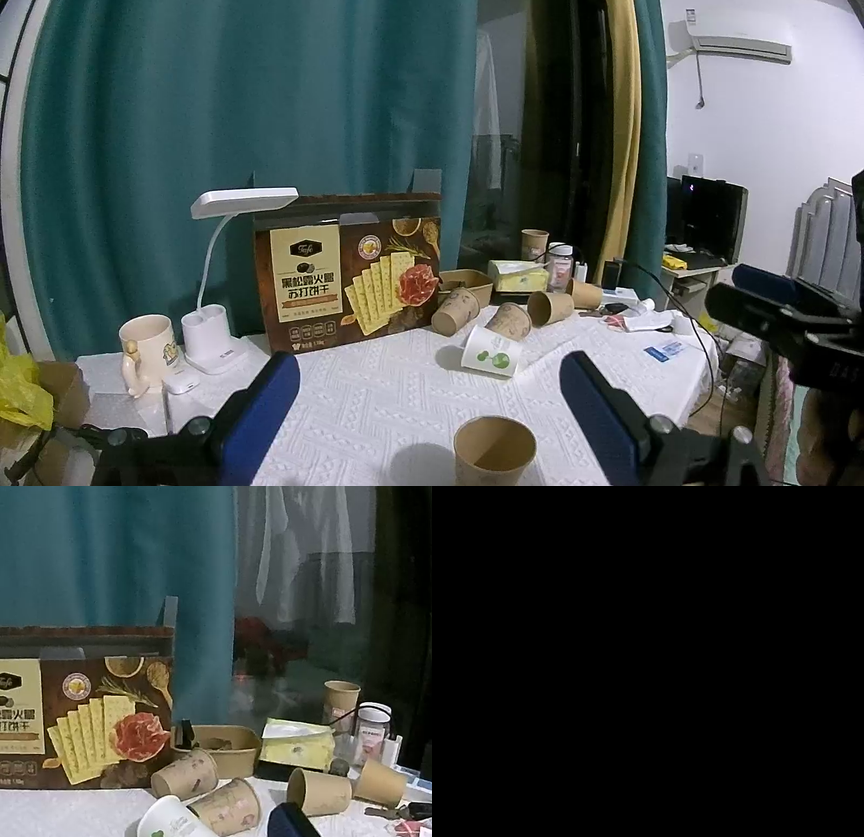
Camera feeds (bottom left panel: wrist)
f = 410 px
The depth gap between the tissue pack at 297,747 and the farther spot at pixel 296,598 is 798 millimetres.
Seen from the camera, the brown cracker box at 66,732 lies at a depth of 577 millimetres.
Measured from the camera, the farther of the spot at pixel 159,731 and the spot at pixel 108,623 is the spot at pixel 108,623.
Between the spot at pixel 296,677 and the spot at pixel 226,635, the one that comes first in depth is the spot at pixel 226,635.
